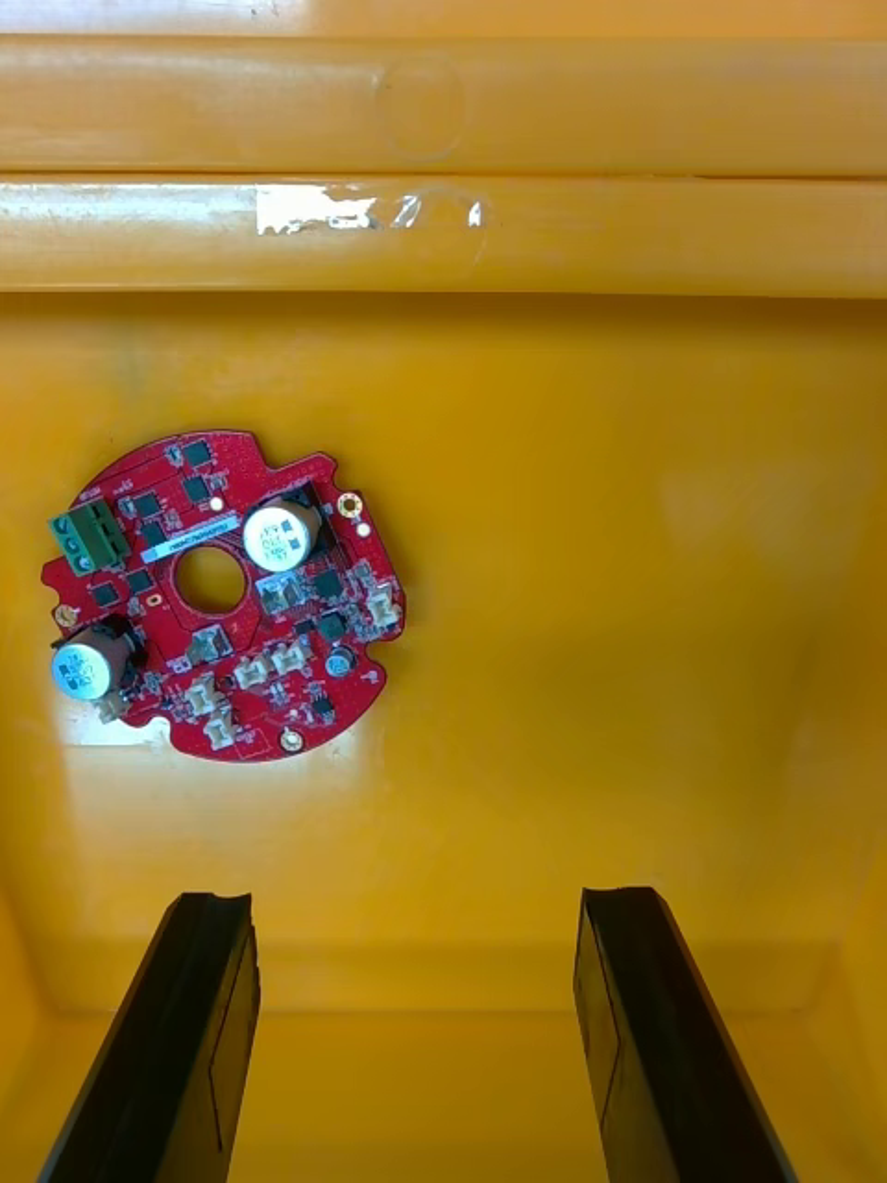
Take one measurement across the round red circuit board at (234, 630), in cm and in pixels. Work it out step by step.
True size ~ 9.1 cm
Edges: (155, 441), (286, 755)
Size in the image = sqrt((286 - 155)**2 + (755 - 441)**2) = 340 px
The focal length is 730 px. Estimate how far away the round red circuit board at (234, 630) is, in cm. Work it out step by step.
Distance from the camera = focal length * true size / size in the image = 730 * 9.1 / 340 = 19.5 cm
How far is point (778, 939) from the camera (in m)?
0.261
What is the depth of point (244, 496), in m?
0.180
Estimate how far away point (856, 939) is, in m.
0.256
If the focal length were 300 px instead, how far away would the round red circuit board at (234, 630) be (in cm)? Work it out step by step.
Distance from the camera = focal length * true size / size in the image = 300 * 9.1 / 340 = 8.0 cm
